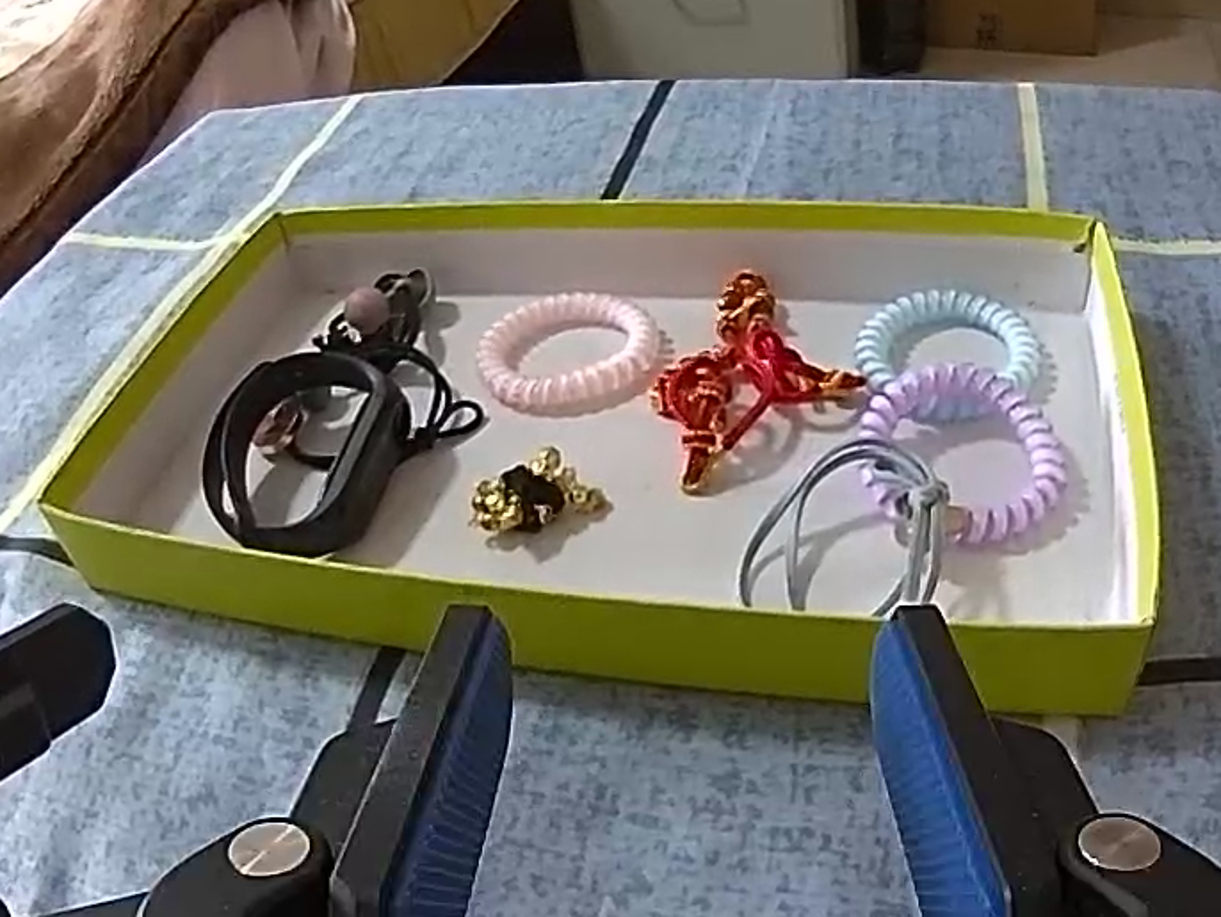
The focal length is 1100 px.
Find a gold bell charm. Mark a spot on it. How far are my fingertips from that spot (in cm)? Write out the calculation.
Where the fingertips would meet: pixel (692, 666), depth ≈ 12.9 cm
Gold bell charm: pixel (536, 490), depth ≈ 27.2 cm
Ahead = object depth − fingertip depth = 27.2 − 12.9 = 14.3 cm
Right of the fingertips ≈ -3.8 cm
Down from the fingertips ≈ -0.5 cm
Total distance = √(ahead² + right² + down²) = √(14.3² + (-3.8)² + (-0.5)²) = 14.8 cm
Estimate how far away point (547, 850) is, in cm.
20.7
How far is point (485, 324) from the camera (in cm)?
35.1
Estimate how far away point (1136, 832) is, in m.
0.077
